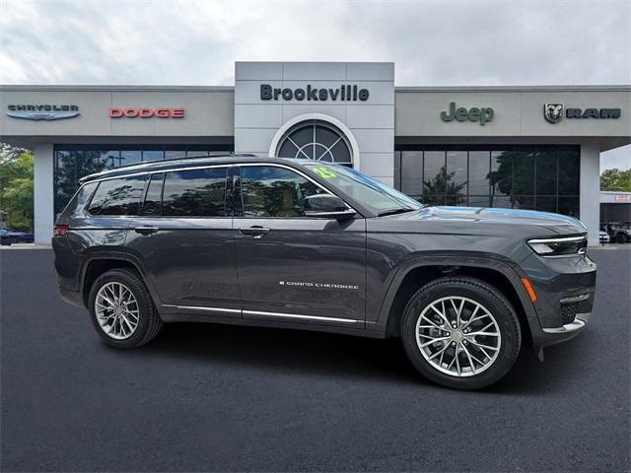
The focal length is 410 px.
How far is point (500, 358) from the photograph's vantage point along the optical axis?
3.03 metres

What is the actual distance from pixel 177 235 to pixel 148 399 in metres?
1.50

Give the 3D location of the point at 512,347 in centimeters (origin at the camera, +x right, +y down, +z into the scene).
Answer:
(146, 82, 300)

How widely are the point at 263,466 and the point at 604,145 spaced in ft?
82.3

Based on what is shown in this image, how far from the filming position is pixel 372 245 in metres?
3.29

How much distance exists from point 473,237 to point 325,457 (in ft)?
6.15

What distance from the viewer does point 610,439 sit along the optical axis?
2496 millimetres

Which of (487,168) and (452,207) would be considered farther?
(487,168)

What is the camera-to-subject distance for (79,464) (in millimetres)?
2309

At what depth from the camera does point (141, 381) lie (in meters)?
3.41

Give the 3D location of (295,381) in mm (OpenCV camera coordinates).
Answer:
(-168, 1209, 3371)

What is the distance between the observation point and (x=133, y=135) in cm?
2008

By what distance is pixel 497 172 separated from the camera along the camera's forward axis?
21.6 meters

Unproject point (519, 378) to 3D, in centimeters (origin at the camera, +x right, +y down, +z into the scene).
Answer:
(168, 117, 334)

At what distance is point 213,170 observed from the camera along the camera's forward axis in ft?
13.1

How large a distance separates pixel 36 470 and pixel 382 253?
2604 mm

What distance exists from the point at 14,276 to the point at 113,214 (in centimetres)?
721

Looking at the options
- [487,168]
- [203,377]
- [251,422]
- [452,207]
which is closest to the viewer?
[251,422]

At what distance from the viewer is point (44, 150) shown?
2195 cm

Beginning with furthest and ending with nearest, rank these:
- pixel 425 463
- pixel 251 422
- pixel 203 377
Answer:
pixel 203 377
pixel 251 422
pixel 425 463

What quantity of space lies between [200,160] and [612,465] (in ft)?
12.9

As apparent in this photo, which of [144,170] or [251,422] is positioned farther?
[144,170]

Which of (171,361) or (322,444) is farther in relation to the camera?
(171,361)
